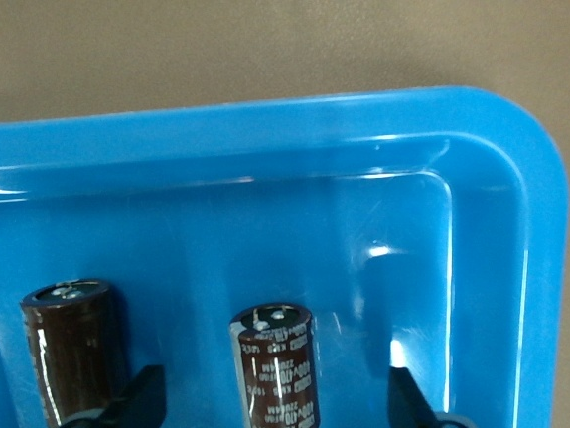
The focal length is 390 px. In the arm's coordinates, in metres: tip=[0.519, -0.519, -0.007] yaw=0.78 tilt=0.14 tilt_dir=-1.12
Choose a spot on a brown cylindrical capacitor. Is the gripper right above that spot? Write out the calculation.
Brown cylindrical capacitor: pixel (275, 378)
Where the gripper would land: (276, 388)
Gap right in the image: about 0.003 m
Gap up in the image: about 0.023 m
Image right, in the arm's axes = (cos(yaw), sin(yaw)) = (cos(0.78), sin(0.78)) = (0.711, 0.703)
Image up, in the arm's axes = (-sin(yaw), cos(yaw)) = (-0.703, 0.711)
Move = gap right * image right + gap up * image up = 0.003 * (0.711, 0.703) + 0.023 * (-0.703, 0.711) = (-0.014, 0.018) m
New position = tip + move = (0.519, -0.519) + (-0.014, 0.018) = (0.505, -0.501) m
Distance to move = sqrt((-0.014)^2 + 0.018^2) = 0.023 m
Lined up (within 0.02 m)? 0.023 >= 0.02, so no
